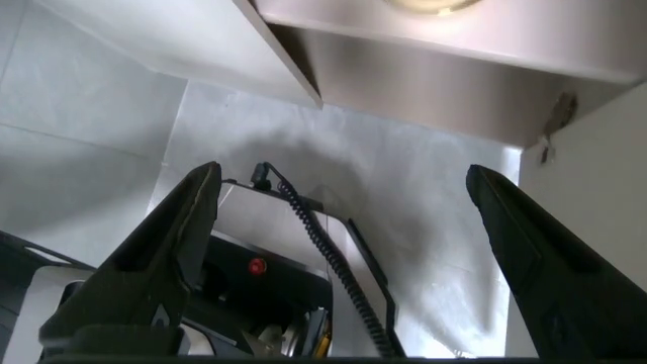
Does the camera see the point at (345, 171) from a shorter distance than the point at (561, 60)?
no

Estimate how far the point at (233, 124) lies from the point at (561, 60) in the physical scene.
About 721mm, straight-line.

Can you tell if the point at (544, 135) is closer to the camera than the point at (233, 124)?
yes

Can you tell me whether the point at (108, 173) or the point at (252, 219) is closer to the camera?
The point at (252, 219) is nearer.

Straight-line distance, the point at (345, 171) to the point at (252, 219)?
Estimated: 273mm.

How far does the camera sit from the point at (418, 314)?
I'd say 717mm.

